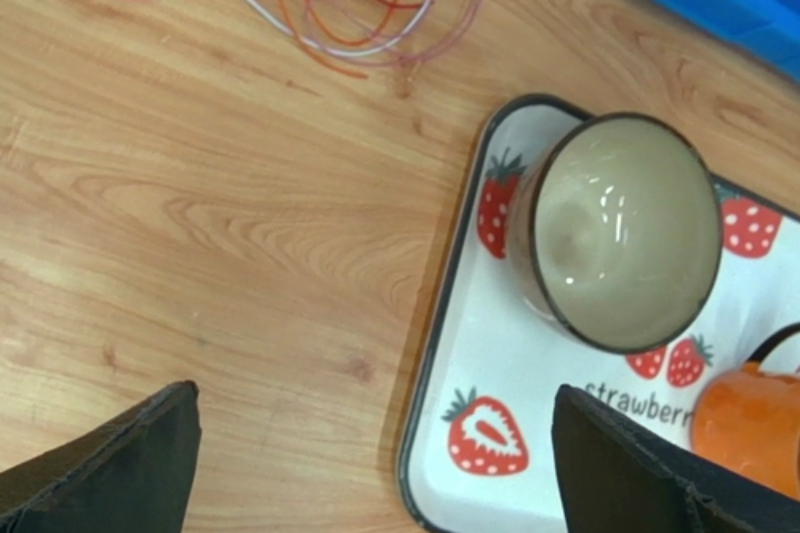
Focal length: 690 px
If we cropped this photo down to only its left half, would the orange mug still be in it? no
With the camera's leftward direction counted as positive, is the sideways correction the gripper needs to line up with the orange mug positive or negative? negative
